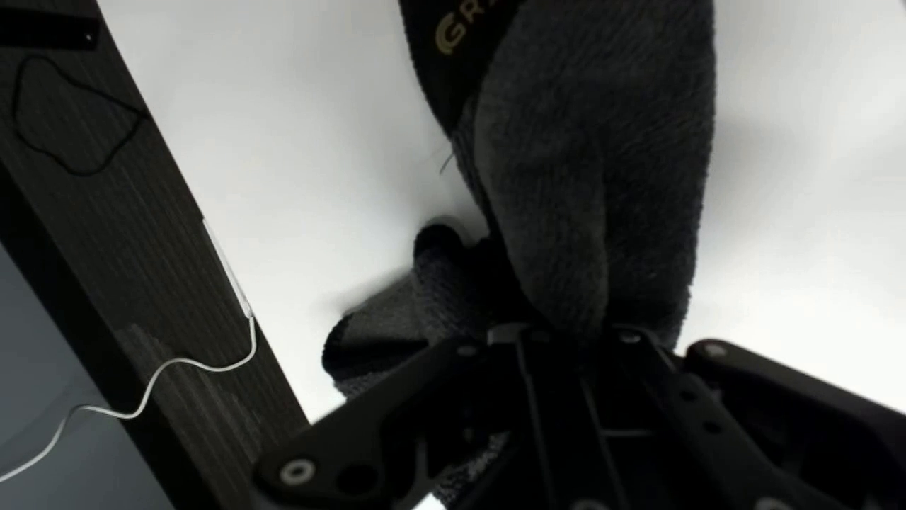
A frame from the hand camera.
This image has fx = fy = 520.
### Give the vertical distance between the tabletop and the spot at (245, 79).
Its height is 0.0 cm.

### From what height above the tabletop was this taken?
It's 16.8 cm up.

